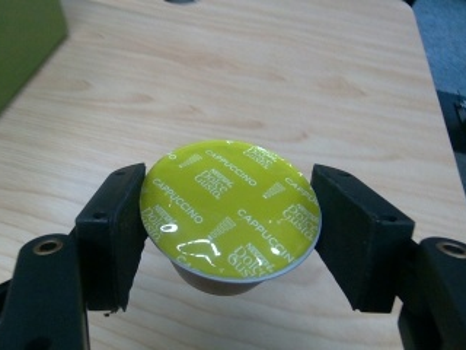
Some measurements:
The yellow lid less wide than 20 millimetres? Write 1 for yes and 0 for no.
0
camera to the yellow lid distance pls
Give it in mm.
79
